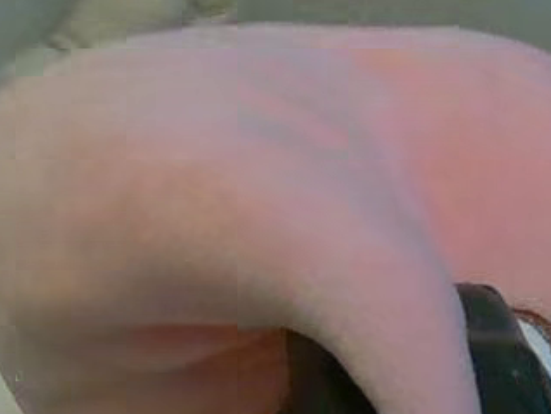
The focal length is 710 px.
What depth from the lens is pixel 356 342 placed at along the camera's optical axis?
0.06 metres

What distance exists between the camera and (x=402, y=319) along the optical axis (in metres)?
0.06

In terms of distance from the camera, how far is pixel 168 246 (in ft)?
0.25

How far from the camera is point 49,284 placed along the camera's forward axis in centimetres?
9.7

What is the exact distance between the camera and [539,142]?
12.6 centimetres

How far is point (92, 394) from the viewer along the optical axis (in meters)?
0.11

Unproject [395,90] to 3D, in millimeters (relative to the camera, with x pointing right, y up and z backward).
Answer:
(21, 20, -126)

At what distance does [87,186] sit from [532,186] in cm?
7.4

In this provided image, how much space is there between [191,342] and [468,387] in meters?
0.04

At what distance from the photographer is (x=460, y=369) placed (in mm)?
59

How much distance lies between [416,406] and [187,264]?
0.097ft

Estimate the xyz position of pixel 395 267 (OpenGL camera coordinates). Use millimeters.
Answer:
(11, -6, -65)

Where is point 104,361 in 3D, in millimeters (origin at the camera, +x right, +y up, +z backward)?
(-24, -22, -105)

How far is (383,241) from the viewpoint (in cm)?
6.8

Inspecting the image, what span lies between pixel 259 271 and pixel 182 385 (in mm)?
42

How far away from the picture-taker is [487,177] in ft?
0.40
